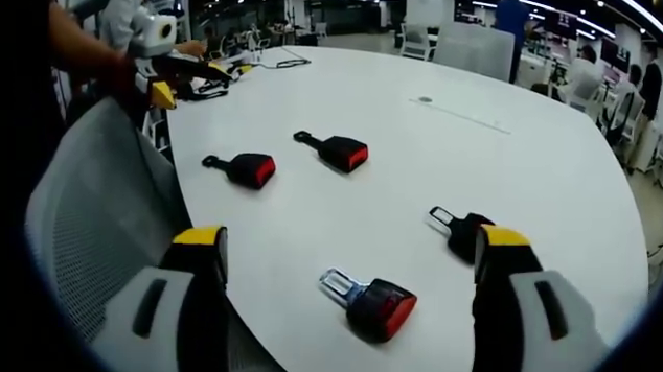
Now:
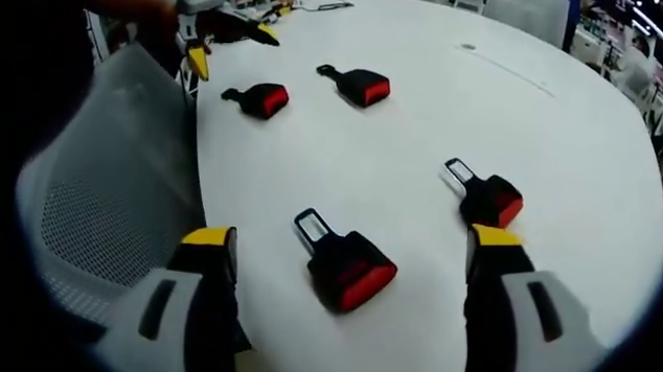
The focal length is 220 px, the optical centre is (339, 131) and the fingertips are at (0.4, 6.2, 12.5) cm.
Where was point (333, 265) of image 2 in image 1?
[368, 308]
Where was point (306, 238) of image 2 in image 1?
[336, 293]
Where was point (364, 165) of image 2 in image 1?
[361, 224]
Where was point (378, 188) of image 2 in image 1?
[379, 241]
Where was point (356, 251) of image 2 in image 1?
[383, 293]
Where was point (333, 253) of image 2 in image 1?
[364, 299]
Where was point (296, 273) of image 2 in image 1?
[333, 322]
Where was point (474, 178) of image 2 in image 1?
[454, 219]
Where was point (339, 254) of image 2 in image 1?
[371, 298]
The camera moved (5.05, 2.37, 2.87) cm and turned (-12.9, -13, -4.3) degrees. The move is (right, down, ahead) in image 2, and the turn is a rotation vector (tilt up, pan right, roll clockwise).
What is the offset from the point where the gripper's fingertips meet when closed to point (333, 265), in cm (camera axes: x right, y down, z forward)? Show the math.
In image 1: (368, 308)
Lens distortion: significant, but it mostly cancels in the depth
With the camera's turn undone = (368, 308) rotated by (12.9, 13, 4.3) degrees = (403, 247)
Parallax in x = 403 - 333 = 70 px
Pixels from centre = 403 - 339 = 64 px
Depth = (focal length * move right - pixels from centre * move ahead) / parallax = (220 * 5.05 - 64 * 2.87) / 70 = (1111 - 183.68) / 70 = 927.32 / 70 = 13.2 cm
Right of the camera: about -0.4 cm
Down from the camera: about 9.3 cm
From the fingertips = (right, down, depth) - fingertips = (-0.4, 9.3, 13.2) - (0.4, 6.2, 12.5) = (-0.8, 3.1, 0.7) cm
Would the fingertips close on that exact spot? no
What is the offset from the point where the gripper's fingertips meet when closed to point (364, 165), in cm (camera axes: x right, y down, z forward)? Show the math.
In image 1: (361, 224)
Lens distortion: small
With the camera's turn undone = (361, 224) rotated by (12.9, 13, 4.3) degrees = (405, 176)
Parallax in x = 405 - 364 = 41 px
Pixels from centre = 405 - 339 = 66 px
Depth = (focal length * move right - pixels from centre * move ahead) / parallax = (220 * 5.05 - 66 * 2.87) / 41 = (1111 - 189.42) / 41 = 921.58 / 41 = 22.5 cm
Right of the camera = (x - centre x) * depth / focal length = (364 - 339) * 22.5 / 220 = 2.6 cm
Down from the camera = (y - centre y) * depth / focal length = (165 - 131) * 22.5 / 220 = 3.5 cm
From the fingertips = (right, down, depth) - fingertips = (2.6, 3.5, 22.5) - (0.4, 6.2, 12.5) = (2.2, -2.7, 10.0) cm
Would the fingertips close on that exact spot? no
